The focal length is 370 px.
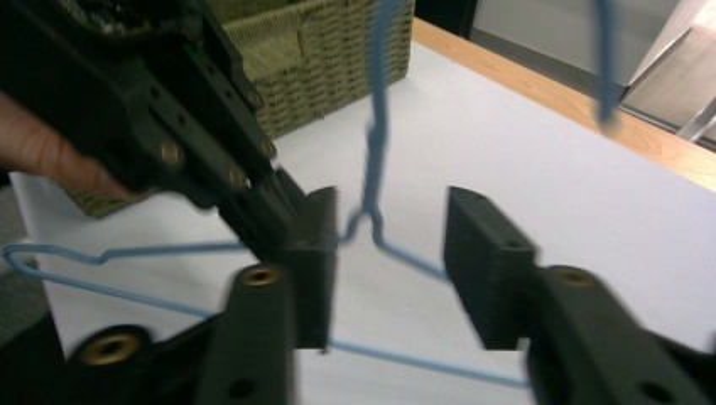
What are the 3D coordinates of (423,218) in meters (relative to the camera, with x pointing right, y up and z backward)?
(0.057, -0.014, -0.319)

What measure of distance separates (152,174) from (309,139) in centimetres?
28.4

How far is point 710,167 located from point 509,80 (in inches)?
9.33

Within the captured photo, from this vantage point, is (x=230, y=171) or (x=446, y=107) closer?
(x=230, y=171)

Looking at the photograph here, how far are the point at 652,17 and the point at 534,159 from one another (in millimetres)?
1521

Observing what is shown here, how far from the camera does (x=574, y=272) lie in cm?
7.0

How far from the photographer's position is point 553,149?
1.235 feet

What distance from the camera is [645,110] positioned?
4.722ft

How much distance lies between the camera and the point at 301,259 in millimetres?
74

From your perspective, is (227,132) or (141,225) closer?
(227,132)

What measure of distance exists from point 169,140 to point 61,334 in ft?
0.753

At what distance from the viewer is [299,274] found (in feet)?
0.246

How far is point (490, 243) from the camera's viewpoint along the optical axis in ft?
0.252

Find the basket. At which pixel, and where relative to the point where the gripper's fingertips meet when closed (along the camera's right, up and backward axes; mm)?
[338, 58], offset (-28, 155, -265)

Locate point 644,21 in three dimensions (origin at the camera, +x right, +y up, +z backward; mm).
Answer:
(1097, 693, -1395)

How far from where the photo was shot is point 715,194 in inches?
13.26

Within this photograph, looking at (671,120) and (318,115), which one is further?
(671,120)

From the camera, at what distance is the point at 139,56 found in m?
0.117
